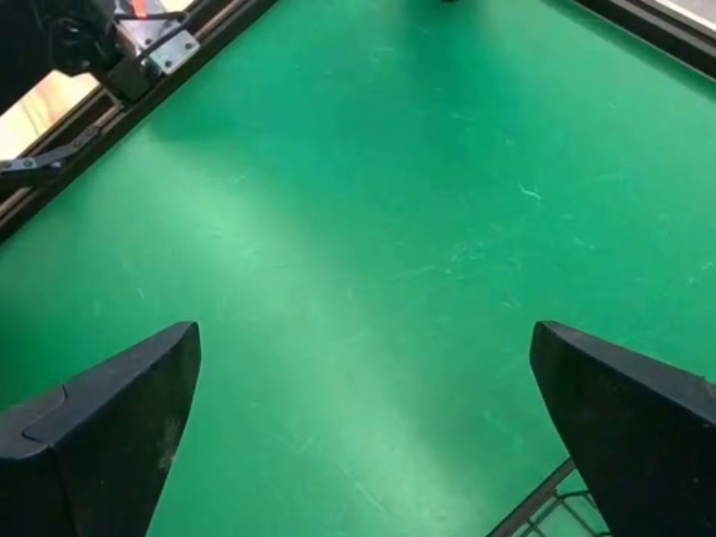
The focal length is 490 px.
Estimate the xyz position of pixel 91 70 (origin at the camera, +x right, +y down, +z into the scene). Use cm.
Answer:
(-27.7, -20.6, 48.7)

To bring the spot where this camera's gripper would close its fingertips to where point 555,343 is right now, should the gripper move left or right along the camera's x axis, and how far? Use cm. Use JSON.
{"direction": "right", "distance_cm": 3.5}

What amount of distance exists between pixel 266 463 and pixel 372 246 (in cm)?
19.9

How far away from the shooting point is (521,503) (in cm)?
33.4

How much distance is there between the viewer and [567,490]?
1.085ft

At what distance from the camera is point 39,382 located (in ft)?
1.538

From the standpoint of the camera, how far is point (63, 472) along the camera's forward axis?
5.9 centimetres

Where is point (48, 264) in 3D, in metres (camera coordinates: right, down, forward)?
(-0.345, -0.004, 0.520)

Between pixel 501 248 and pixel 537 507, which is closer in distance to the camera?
pixel 537 507

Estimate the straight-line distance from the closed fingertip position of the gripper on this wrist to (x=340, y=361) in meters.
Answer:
0.295

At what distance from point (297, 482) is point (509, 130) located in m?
0.342

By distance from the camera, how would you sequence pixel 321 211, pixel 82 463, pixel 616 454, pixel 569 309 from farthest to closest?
pixel 321 211, pixel 569 309, pixel 616 454, pixel 82 463

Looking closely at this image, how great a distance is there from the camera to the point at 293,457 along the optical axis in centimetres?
38.1

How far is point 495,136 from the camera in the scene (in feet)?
1.415

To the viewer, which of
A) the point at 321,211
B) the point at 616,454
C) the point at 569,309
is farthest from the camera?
the point at 321,211

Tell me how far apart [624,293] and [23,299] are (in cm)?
58.3

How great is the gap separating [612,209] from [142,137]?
48.6cm

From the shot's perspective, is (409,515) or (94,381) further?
(409,515)

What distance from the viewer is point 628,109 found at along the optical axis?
16.06 inches

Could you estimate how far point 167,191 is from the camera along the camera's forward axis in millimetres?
509

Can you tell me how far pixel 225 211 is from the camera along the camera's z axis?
480mm

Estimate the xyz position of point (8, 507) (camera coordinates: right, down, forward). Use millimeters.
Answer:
(-38, 26, 50)

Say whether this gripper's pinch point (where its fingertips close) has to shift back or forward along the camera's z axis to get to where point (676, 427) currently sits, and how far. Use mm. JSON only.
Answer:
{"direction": "back", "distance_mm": 39}

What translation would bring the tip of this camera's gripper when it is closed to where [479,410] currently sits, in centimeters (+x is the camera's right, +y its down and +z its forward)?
(8.4, 8.6, 25.0)

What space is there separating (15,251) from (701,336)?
26.23 inches

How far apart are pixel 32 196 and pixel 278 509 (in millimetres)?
453

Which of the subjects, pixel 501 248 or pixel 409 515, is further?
pixel 501 248
